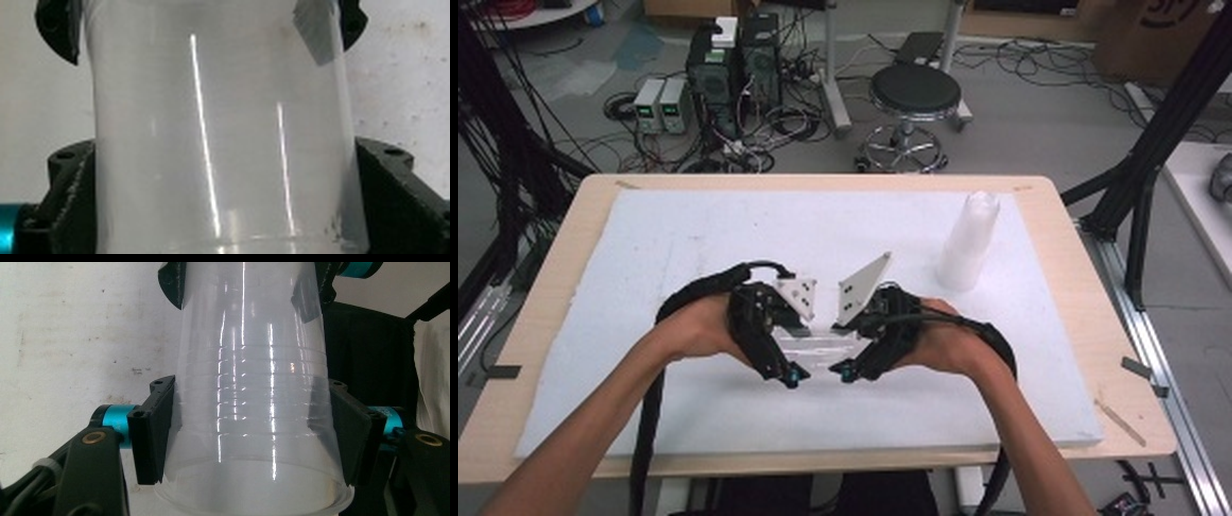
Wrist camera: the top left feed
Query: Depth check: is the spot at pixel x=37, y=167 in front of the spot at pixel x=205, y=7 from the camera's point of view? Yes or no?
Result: no
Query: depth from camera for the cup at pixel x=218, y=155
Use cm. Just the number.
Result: 8.1
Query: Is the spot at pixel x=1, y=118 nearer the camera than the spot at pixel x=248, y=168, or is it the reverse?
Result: spot at pixel x=248, y=168
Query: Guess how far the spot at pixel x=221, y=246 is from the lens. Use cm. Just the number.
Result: 7.7
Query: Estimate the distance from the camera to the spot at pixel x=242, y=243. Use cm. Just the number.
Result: 7.7
